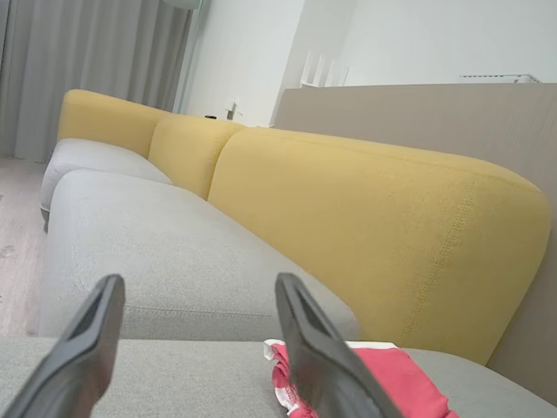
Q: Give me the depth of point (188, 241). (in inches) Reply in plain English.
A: From where the picture was taken, point (188, 241) is about 30.7 in away.
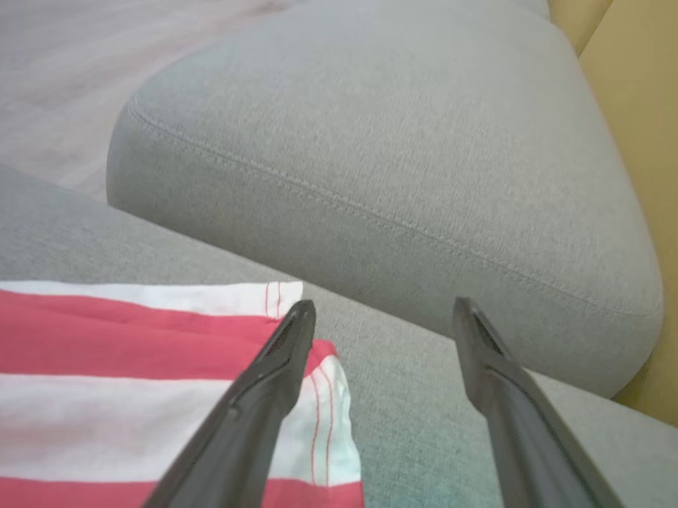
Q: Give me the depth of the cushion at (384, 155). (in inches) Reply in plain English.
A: From where the picture was taken, the cushion at (384, 155) is about 11.9 in away.
